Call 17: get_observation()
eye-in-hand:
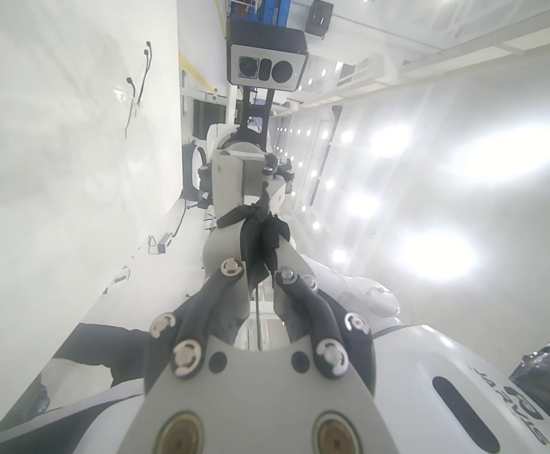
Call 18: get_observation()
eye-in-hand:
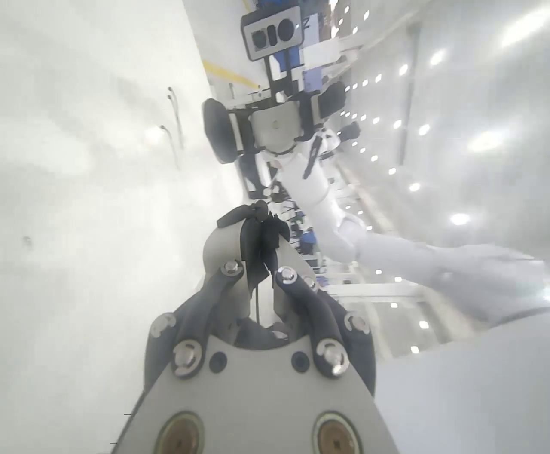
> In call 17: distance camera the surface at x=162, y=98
~410 mm
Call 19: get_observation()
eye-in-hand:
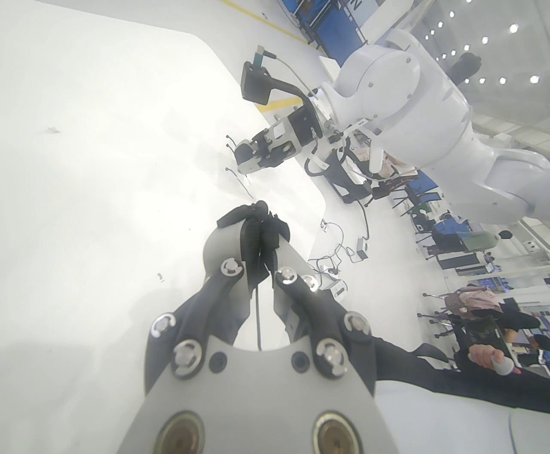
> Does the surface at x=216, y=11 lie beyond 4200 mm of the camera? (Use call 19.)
no
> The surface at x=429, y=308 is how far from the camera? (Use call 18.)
~4778 mm
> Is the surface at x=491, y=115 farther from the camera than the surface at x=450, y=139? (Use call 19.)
yes
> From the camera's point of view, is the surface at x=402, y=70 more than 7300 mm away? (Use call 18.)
no
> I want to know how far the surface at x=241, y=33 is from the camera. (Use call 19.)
~2486 mm
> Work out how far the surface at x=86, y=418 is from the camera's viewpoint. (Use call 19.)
~163 mm
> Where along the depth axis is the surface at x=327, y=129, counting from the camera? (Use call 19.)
~299 mm
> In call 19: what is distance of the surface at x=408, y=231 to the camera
~4146 mm
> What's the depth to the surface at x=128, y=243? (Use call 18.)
~252 mm
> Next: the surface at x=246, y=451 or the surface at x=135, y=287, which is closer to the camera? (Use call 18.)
the surface at x=246, y=451
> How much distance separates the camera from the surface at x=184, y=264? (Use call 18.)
~349 mm
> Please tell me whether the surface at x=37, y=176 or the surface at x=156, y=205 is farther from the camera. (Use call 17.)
the surface at x=156, y=205
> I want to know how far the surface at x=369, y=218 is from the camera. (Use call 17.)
~5073 mm
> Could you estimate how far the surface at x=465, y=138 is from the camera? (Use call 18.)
~3912 mm
